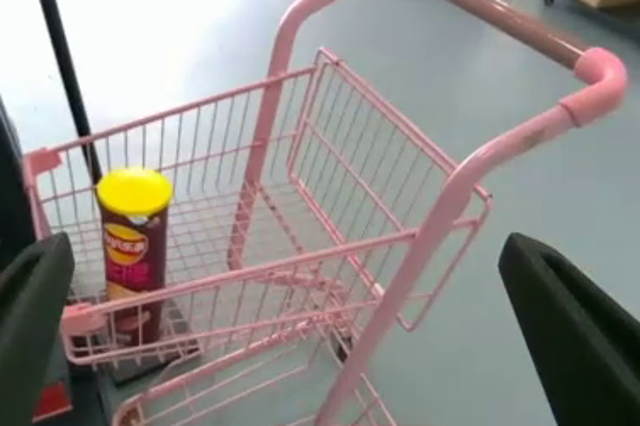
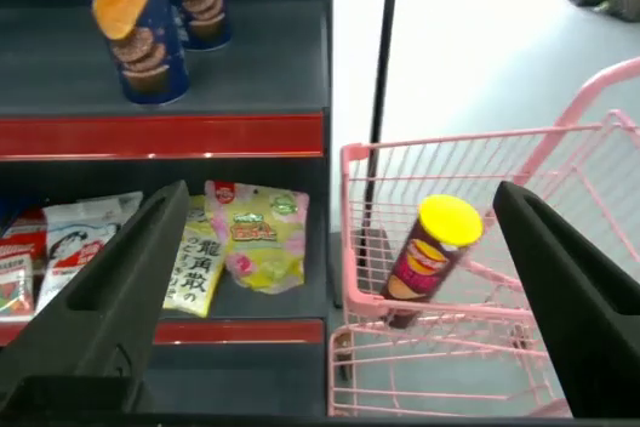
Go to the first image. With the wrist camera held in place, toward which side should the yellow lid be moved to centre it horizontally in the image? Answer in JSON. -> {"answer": "right"}
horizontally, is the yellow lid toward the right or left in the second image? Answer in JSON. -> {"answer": "right"}
